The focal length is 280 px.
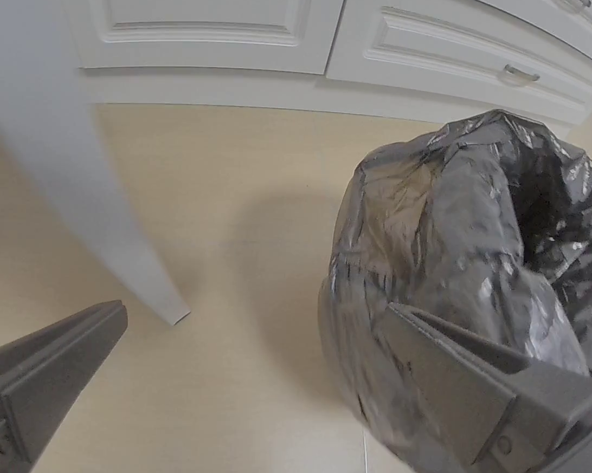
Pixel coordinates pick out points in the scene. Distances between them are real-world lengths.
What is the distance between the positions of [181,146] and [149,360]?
30.2 cm

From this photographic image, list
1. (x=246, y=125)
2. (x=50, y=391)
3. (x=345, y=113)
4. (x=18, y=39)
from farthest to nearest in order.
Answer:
(x=345, y=113) → (x=246, y=125) → (x=50, y=391) → (x=18, y=39)

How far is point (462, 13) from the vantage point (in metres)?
0.313

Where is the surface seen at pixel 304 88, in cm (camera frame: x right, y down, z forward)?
(2.0, -24.6, 43.0)

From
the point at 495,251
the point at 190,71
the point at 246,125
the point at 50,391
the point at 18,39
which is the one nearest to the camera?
the point at 18,39

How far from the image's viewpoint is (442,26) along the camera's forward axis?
33.5cm

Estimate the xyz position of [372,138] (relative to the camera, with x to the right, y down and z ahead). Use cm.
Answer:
(14.1, -17.1, 48.4)

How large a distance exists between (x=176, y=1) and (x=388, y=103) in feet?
1.323

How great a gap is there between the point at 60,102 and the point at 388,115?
560 millimetres

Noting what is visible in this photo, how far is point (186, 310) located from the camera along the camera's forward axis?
0.927 feet

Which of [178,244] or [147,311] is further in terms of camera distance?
[178,244]

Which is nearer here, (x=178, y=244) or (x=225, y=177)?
(x=178, y=244)

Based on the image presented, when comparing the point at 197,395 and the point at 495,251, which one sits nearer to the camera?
the point at 495,251

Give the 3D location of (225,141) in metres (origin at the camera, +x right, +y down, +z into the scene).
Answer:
(-0.110, -0.148, 0.415)

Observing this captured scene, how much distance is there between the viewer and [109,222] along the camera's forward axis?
9.8 cm

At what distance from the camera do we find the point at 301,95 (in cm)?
44.5

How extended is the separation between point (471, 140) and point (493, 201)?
4.7 centimetres

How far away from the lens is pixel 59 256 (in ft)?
0.924

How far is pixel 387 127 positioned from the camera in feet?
1.666

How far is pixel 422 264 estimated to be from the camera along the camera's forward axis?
12.5 cm

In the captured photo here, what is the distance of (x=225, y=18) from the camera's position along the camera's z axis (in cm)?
29.4

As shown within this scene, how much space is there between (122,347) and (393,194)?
0.298 meters

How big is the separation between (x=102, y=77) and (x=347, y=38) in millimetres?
405
